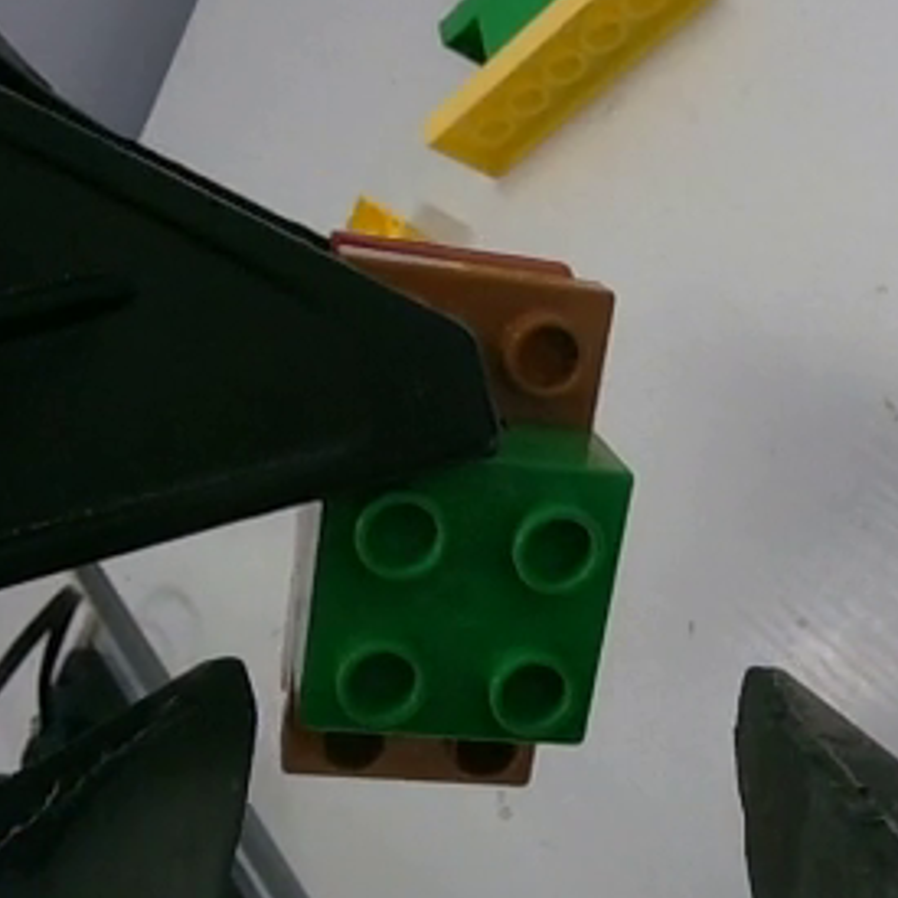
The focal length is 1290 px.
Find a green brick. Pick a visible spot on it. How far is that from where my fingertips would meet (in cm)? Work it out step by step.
Where the fingertips would meet: at (489, 695), depth ≈ 14.9 cm
Green brick: at (462, 582), depth ≈ 13.3 cm
Forward = object depth - fingertip depth = 13.3 - 14.9 = -1.6 cm
Right of the fingertips ≈ -0.2 cm
Down from the fingertips ≈ -1.4 cm
Straight-line distance = sqrt(forward^2 + right^2 + down^2) = sqrt((-1.6)^2 + (-0.2)^2 + (-1.4)^2) = 2.1 cm
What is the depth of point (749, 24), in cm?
35.7
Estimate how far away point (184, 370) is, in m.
0.12
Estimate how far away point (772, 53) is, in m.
0.35
